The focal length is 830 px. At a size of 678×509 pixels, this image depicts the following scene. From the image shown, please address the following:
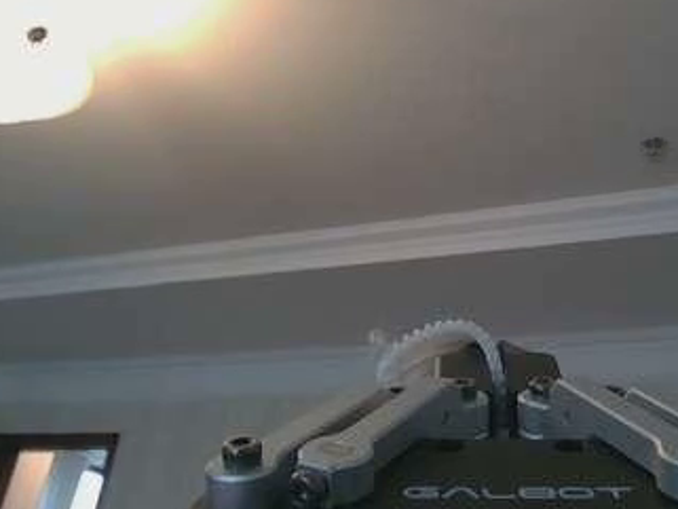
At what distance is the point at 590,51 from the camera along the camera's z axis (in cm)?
210.0

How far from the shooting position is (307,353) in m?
4.426

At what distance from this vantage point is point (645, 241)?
9.103 feet

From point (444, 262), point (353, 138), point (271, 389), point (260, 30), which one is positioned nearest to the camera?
point (260, 30)

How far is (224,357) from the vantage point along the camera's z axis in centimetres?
468.4

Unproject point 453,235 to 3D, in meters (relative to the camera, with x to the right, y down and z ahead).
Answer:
(0.430, -0.073, 3.076)

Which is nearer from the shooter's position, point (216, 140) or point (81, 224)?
point (216, 140)

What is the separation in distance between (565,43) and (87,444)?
3761 millimetres

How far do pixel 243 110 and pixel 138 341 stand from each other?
230.5 cm

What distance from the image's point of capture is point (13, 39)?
1.741 meters

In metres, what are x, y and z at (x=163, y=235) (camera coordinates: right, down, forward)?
(-0.723, -0.088, 3.603)

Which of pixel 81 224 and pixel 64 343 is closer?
pixel 81 224

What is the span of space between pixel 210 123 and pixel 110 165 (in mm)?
563

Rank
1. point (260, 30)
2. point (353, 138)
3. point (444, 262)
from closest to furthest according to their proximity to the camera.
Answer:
1. point (260, 30)
2. point (353, 138)
3. point (444, 262)

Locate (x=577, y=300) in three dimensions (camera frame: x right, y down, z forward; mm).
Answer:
(980, 191, 3330)

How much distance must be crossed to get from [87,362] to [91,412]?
0.312 m

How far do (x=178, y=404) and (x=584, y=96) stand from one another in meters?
3.143

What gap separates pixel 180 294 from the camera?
3.855m

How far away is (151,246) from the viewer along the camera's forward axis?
371.7cm

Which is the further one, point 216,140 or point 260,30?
point 216,140

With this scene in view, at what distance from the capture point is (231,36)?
2.291 meters

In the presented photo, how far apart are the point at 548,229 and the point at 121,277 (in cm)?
195.2

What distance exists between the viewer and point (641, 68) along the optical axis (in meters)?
2.131
